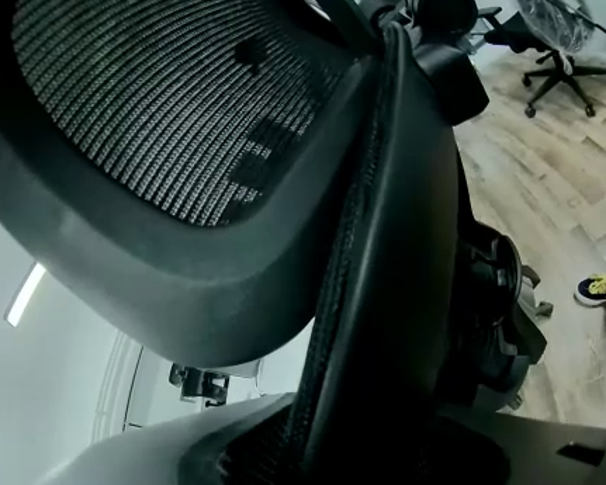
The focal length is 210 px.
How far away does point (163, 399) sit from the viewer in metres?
2.563

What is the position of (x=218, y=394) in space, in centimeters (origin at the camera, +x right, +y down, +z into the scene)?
(-123.9, 199.0, 238.6)

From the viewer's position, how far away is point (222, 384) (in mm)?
2491

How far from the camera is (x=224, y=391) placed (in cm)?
243.9

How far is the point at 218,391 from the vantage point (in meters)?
2.408

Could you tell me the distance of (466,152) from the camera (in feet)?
4.049

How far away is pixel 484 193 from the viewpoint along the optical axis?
3.216 feet

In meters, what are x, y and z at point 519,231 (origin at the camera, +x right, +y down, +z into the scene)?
(1.013, -0.112, 0.716)

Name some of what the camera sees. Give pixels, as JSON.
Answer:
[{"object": "black mesh", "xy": [156, 82]}]

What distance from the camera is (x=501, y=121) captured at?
104.5 centimetres

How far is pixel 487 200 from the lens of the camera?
946 mm
